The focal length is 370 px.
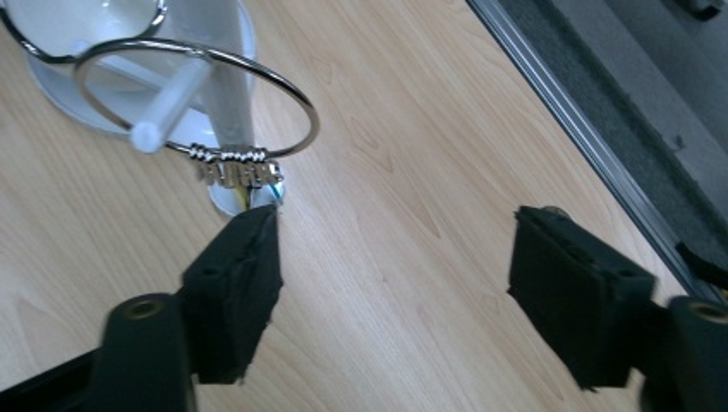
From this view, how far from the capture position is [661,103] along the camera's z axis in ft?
4.182

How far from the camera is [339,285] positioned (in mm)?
300

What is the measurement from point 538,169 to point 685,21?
1.610 m

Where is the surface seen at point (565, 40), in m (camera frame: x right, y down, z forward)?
(0.681, -0.559, 1.239)

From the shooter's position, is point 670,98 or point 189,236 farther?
point 670,98

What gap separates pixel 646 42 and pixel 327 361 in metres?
1.637

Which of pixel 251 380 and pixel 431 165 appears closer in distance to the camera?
pixel 251 380

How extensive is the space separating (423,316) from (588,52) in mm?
1329

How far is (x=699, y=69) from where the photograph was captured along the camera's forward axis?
1357mm

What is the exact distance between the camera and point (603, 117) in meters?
1.203

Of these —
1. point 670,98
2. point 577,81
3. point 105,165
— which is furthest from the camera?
point 670,98

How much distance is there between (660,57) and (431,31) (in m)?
1.419

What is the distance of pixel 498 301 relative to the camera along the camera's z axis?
12.93 inches

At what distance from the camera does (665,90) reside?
4.247ft

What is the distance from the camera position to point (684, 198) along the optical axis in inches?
47.46

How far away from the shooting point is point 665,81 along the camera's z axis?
1.303m

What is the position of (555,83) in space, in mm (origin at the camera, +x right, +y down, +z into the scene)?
(621, -399, 1192)
